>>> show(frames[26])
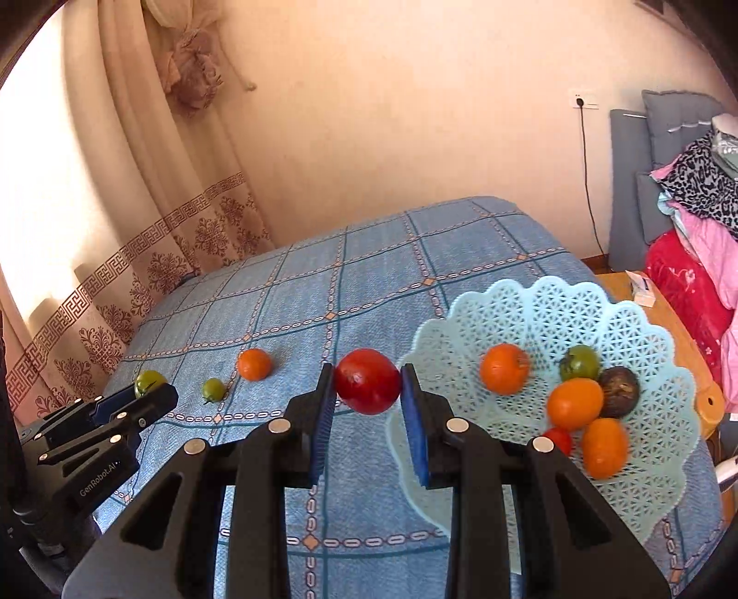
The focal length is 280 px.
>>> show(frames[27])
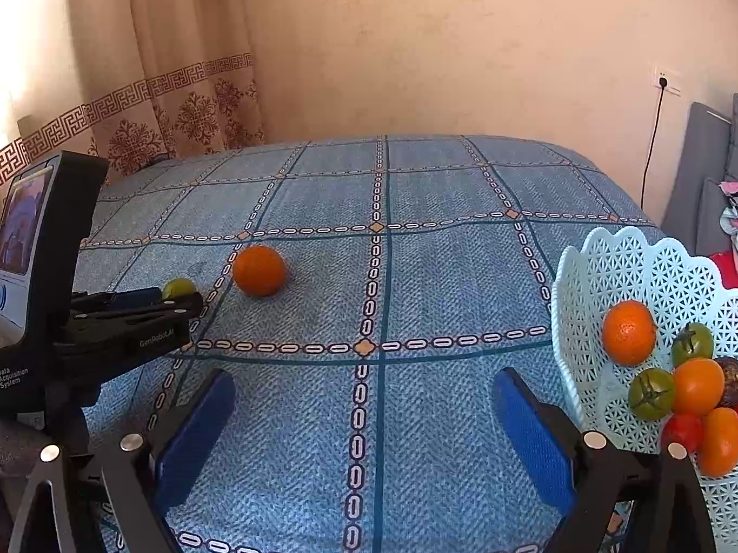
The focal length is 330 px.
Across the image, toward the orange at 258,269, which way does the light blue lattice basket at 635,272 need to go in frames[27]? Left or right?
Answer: Left
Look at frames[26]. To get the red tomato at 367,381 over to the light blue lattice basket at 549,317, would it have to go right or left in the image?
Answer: Right
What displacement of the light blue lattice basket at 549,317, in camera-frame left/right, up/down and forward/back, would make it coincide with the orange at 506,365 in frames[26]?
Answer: Left 58 mm, then down 31 mm, then back 27 mm
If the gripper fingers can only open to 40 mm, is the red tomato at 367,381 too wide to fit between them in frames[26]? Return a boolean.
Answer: False
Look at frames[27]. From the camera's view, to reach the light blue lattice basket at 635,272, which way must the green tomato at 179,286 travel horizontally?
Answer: Right
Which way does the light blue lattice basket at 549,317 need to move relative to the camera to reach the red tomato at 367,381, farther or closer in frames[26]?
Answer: Closer
